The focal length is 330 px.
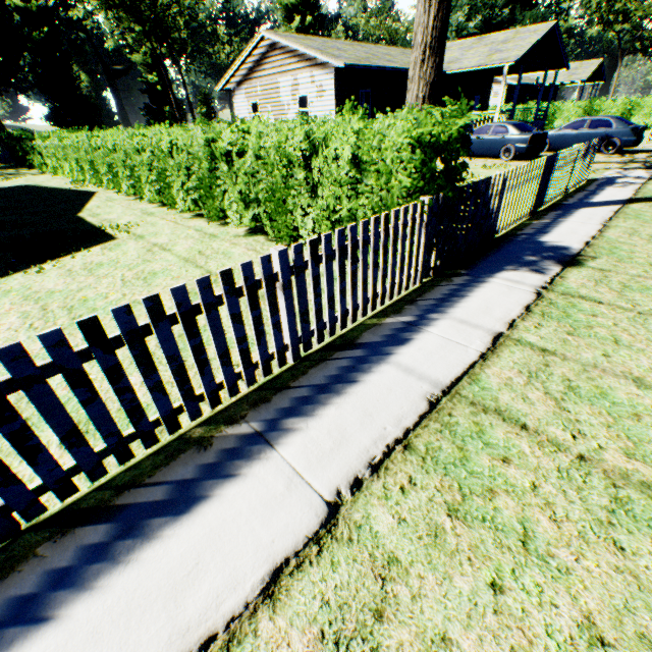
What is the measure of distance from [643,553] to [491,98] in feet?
167

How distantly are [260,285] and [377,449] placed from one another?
1.69 m

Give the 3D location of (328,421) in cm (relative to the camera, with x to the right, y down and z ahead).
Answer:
(2, 81, 277)

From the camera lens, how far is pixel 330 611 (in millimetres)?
1693

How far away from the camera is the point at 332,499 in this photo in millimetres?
2197

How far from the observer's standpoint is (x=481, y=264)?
5379 millimetres

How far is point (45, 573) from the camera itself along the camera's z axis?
1921 mm

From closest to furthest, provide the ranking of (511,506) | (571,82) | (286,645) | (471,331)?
(286,645) < (511,506) < (471,331) < (571,82)

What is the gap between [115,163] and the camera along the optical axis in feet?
39.3

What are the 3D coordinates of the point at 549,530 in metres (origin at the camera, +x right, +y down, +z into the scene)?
(1.35, 1.23, 1.96)

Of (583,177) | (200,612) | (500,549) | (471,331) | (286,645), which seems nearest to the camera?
(286,645)

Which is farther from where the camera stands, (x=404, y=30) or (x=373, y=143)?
(x=404, y=30)

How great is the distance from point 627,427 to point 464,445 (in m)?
1.30

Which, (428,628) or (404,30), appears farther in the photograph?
(404,30)

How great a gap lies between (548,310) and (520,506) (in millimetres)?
2837

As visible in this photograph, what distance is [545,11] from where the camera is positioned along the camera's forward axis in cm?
4722

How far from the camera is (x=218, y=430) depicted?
275 cm

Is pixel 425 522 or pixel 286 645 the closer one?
pixel 286 645

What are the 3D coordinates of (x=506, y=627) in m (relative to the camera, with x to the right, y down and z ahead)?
(0.89, 1.48, 1.61)

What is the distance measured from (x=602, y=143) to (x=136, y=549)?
23.2m

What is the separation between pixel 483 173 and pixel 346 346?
43.6 ft

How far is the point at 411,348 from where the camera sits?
3555 millimetres

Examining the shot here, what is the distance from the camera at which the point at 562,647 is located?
1.54 m
